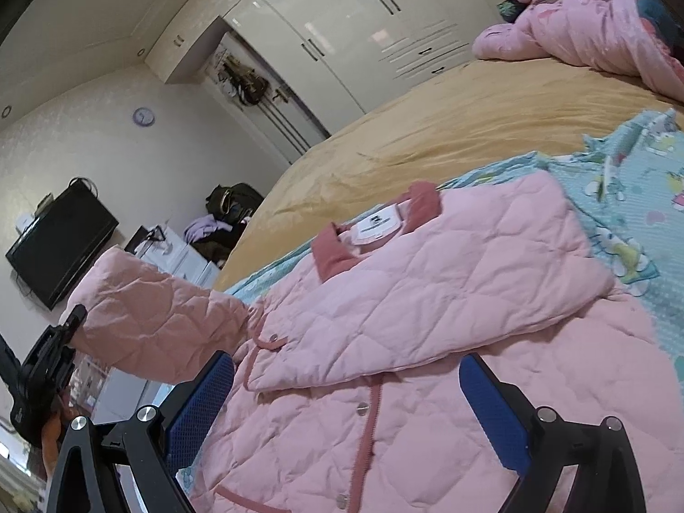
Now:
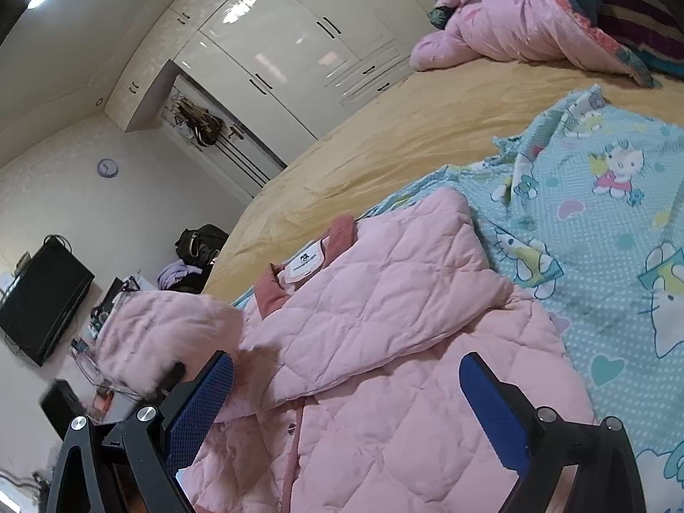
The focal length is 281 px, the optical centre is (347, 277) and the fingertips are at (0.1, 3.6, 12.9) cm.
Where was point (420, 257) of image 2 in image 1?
[531, 234]
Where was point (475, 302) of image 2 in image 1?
[590, 287]
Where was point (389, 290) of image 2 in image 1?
[503, 263]
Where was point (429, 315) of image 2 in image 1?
[549, 294]
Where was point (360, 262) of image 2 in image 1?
[461, 230]
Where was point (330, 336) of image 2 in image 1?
[428, 306]
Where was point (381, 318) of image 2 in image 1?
[494, 291]
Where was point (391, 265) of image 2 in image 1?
[498, 238]
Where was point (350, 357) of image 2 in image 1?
[458, 331]
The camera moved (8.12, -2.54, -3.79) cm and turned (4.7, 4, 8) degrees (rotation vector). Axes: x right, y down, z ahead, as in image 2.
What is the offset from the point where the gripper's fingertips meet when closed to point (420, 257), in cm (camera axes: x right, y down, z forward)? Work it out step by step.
Match in image 1: (531, 234)
Lens distortion: too large to triangulate
Estimated depth ~ 27.8 cm
Right of the camera ~ 7.4 cm
Down from the camera ~ -2.0 cm
Offset = (right, down, depth) - fingertips = (7.4, -2.0, 27.8) - (0.1, 3.6, 12.9) = (7.3, -5.6, 14.9) cm
Between the fingers? no
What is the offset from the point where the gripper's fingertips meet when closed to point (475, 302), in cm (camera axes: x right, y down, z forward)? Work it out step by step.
Match in image 1: (590, 287)
Lens distortion: too large to triangulate
Estimated depth ~ 22.1 cm
Right of the camera ~ 11.0 cm
Down from the camera ~ 2.1 cm
Offset = (right, down, depth) - fingertips = (11.0, 2.1, 22.1) - (0.1, 3.6, 12.9) = (10.9, -1.5, 9.2) cm
Between the fingers? no
